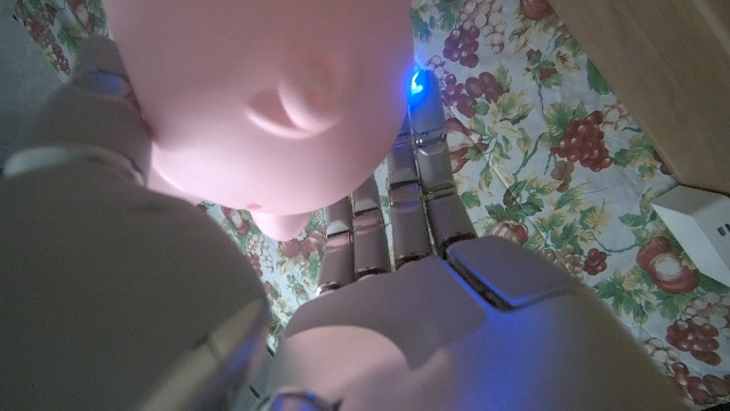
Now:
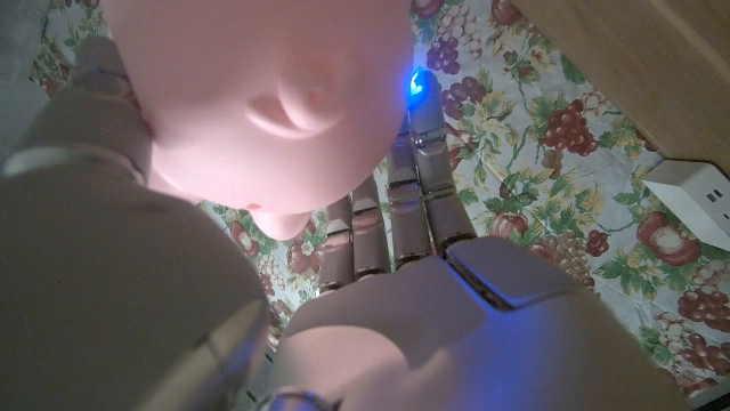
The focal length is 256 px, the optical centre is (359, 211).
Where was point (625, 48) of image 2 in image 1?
[661, 62]
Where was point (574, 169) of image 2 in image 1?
[583, 184]
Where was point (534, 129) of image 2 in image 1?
[548, 137]
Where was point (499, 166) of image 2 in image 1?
[506, 171]
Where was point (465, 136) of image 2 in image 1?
[475, 136]
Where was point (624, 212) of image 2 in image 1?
[627, 234]
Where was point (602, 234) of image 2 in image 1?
[602, 253]
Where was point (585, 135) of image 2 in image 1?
[600, 149]
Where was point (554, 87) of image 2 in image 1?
[576, 94]
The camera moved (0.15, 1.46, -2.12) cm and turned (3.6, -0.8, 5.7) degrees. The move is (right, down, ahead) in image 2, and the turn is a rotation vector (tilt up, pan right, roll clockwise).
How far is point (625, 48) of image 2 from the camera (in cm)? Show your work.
In image 1: (661, 62)
Lens distortion: small, but non-square pixels can throw off triangulation
Depth by eye ≈ 33.0 cm
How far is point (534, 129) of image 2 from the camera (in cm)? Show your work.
In image 1: (548, 137)
Lens distortion: small
Without the rotation = (548, 137) rotated by (-3.6, 0.8, -5.7) degrees = (543, 135)
Disparity in x = 543 − 534 = 9 px, too small to triangulate
Depth by eye ≈ 45.2 cm
